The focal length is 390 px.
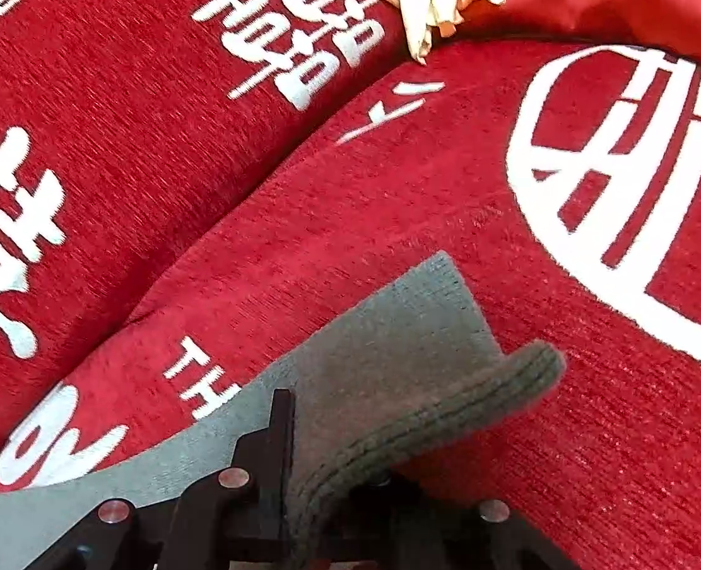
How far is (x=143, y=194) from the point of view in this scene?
0.856ft

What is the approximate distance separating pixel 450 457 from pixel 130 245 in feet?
0.868

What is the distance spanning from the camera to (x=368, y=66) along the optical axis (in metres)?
0.331

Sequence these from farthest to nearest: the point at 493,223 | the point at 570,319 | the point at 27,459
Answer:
1. the point at 27,459
2. the point at 493,223
3. the point at 570,319

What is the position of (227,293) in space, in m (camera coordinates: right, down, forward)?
(-0.083, 0.005, 0.254)

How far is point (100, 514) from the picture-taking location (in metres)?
0.054

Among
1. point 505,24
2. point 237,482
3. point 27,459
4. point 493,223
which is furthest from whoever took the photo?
point 505,24

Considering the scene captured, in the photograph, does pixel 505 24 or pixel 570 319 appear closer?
pixel 570 319

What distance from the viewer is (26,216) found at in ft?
0.716

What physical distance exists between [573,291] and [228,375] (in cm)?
18.4

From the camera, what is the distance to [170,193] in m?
0.270

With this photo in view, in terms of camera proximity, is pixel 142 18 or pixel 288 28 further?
pixel 288 28

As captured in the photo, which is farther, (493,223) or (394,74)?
(394,74)

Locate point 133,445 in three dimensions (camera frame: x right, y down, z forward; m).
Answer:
(-0.128, 0.097, 0.191)

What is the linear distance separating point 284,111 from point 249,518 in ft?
0.993

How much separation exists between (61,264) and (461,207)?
28.2 cm

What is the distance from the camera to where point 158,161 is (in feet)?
0.858

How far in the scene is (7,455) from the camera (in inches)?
9.19

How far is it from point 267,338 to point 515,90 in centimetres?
23.6

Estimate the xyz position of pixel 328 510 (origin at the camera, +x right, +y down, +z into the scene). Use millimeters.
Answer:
(-3, 44, 67)

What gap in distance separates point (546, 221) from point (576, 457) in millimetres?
104

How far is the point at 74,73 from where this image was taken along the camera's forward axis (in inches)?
8.69

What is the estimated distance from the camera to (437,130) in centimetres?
24.3
